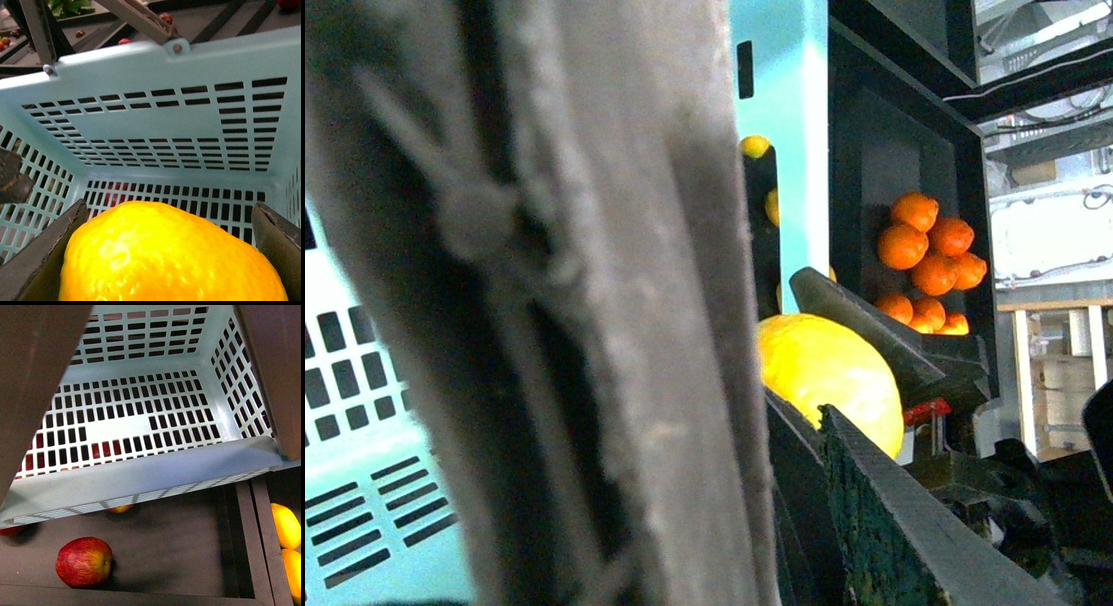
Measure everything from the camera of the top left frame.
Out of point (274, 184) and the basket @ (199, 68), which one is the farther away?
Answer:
Point (274, 184)
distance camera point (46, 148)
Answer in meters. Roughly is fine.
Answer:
0.36 m
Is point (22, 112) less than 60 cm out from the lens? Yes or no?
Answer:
Yes
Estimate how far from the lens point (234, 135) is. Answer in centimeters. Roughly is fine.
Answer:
26 cm
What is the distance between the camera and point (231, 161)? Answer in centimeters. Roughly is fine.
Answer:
31 cm
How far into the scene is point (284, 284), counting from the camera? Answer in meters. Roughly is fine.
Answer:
0.08 m
